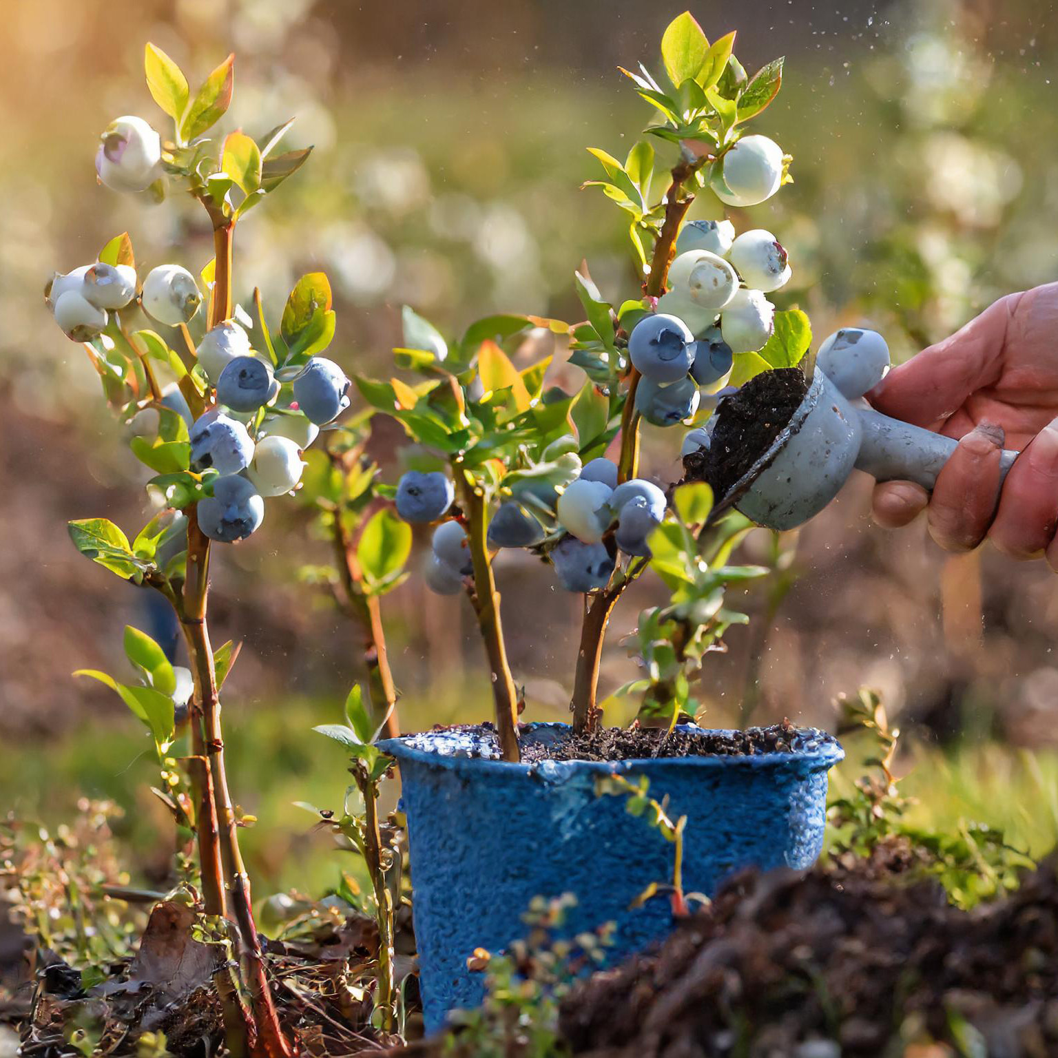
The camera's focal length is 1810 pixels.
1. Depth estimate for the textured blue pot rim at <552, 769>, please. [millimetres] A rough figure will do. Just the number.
449
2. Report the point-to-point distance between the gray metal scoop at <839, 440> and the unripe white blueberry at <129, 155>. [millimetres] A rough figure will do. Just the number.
206
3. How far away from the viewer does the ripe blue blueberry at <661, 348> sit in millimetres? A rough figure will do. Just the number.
458
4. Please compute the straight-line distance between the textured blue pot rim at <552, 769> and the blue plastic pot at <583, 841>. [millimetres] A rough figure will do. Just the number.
20
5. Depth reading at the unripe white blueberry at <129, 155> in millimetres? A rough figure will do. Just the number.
462
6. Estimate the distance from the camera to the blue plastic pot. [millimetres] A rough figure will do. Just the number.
452
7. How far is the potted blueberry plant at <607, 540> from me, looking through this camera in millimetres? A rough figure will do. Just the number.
481
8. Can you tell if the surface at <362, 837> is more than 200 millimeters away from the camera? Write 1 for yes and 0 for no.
1
